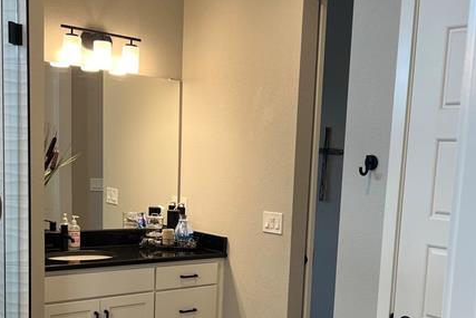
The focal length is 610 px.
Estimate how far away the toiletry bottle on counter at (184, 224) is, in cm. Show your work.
Edges: (181, 204), (185, 248)
Physical span ≈ 28.9 cm
Span in pixels = √((185 - 181)² + (248 - 204)²) = 44 px
Distance from the camera = focal length · physical span / span in pixels = 610 · 28.9 / 44 = 400.7 cm
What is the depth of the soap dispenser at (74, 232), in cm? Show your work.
Edges: (73, 215), (74, 250)
Physical span ≈ 20.9 cm
Span in pixels = √((74 - 73)² + (250 - 215)²) = 35 px
Distance from the camera = focal length · physical span / span in pixels = 610 · 20.9 / 35 = 364.3 cm
